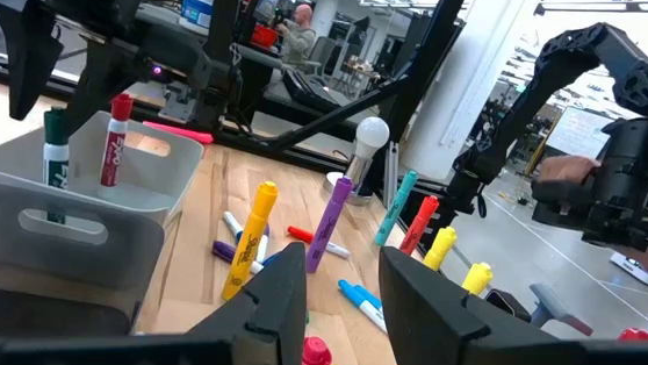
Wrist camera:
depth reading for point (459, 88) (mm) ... 3539
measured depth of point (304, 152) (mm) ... 748
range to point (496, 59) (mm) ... 3415
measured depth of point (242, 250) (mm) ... 329
